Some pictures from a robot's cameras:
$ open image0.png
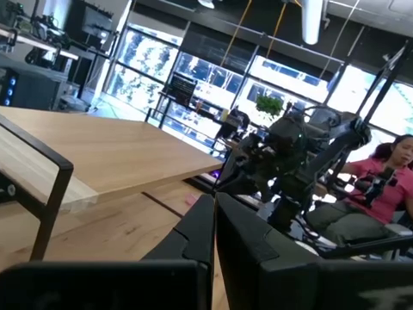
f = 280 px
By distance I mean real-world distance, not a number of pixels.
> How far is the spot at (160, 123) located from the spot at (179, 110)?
0.39 metres
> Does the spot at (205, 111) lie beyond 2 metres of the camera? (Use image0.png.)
Yes
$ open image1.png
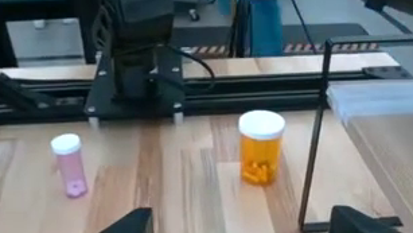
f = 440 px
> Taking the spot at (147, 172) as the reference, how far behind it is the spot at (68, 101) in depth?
0.09 metres
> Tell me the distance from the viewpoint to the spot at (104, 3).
0.50 metres
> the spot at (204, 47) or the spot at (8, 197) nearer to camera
The spot at (8, 197)
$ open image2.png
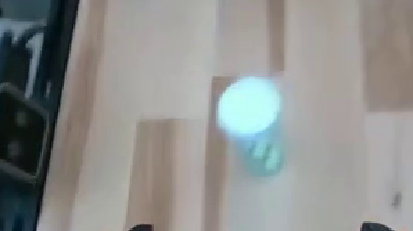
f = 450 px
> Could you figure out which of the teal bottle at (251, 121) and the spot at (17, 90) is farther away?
The spot at (17, 90)
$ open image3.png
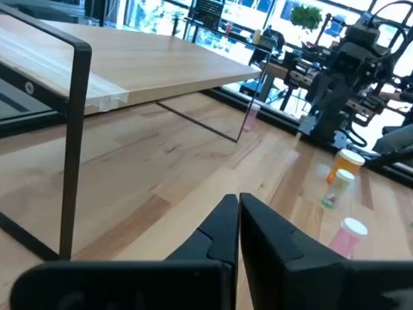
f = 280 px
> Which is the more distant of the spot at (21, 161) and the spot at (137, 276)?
The spot at (21, 161)
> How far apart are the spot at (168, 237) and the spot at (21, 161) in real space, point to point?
0.20 metres
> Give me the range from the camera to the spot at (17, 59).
0.19 metres
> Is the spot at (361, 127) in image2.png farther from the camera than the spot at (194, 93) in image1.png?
No
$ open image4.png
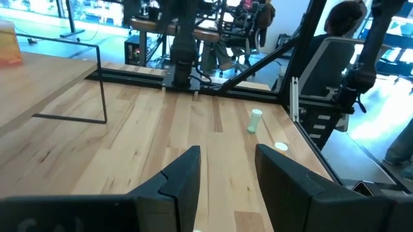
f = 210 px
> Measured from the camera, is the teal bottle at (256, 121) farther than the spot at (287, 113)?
No
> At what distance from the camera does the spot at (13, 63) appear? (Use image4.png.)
0.35 metres
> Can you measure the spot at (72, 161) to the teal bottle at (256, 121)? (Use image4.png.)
0.42 metres
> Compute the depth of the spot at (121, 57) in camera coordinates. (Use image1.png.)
0.54 metres
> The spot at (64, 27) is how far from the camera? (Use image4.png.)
3.87 metres
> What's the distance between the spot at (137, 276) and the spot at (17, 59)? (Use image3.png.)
0.21 metres
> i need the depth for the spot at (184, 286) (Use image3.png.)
0.04 metres
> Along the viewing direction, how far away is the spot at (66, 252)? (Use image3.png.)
0.22 metres
